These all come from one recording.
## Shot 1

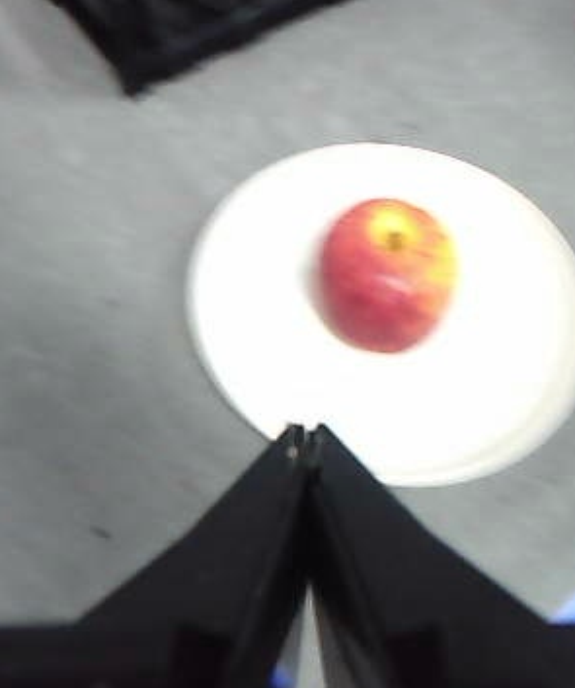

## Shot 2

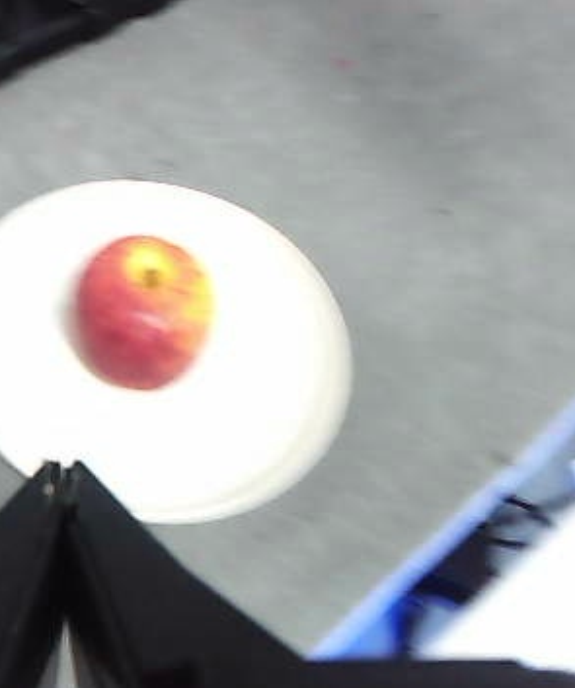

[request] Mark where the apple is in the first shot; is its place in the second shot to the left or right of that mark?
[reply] left
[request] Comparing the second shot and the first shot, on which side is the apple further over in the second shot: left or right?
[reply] left
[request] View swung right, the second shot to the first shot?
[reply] no
